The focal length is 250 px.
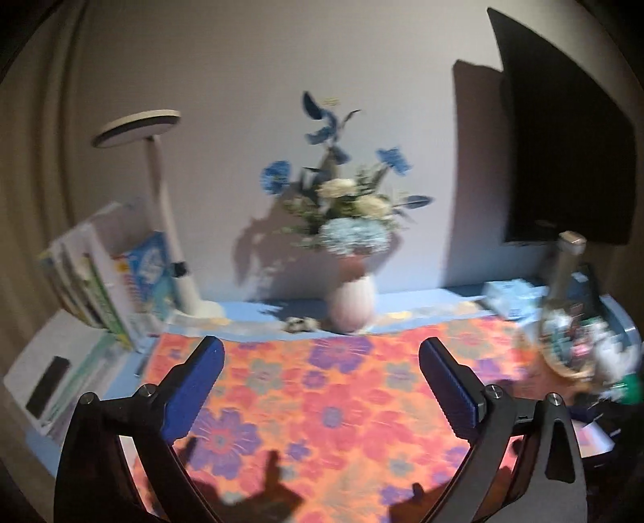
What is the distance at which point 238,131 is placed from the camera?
16.39 inches

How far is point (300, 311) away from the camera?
0.54 metres

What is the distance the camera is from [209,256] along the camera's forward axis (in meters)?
0.54

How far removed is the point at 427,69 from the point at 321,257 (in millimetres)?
483

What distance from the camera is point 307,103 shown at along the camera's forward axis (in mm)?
394

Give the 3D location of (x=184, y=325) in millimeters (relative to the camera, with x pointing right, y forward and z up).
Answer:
(-292, 469, -122)

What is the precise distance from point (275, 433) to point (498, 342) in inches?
16.59

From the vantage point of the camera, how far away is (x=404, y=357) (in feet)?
1.27

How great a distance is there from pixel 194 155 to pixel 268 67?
0.773 ft

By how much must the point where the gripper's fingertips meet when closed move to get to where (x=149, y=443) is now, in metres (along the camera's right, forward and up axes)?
(-0.046, -0.088, -0.013)

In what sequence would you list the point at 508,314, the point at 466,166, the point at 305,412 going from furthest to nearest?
the point at 466,166
the point at 508,314
the point at 305,412

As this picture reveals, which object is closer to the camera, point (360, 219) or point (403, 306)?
point (360, 219)

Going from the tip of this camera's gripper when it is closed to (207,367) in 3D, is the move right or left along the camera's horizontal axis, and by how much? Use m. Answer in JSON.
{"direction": "left", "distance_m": 0.048}

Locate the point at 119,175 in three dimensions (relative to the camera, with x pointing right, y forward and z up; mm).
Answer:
(-498, 434, 232)

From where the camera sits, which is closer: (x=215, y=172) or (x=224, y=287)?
(x=215, y=172)

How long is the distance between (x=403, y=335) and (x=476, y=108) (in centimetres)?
51.6

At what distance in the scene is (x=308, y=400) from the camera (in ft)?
1.08

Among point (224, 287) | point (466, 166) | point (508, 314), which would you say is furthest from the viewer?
point (224, 287)

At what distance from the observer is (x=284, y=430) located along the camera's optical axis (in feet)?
0.93

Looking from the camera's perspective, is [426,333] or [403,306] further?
[403,306]

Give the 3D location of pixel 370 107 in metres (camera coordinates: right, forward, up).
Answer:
(0.098, 0.396, 0.311)

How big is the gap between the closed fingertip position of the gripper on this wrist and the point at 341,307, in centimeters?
30.2

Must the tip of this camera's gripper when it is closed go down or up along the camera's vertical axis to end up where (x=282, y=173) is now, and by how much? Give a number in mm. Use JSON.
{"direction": "up", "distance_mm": 199}

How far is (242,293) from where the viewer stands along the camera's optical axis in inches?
23.15

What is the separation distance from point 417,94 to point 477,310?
479mm

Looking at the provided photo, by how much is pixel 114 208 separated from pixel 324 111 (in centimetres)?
49.2

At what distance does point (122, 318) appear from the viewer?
1.290ft
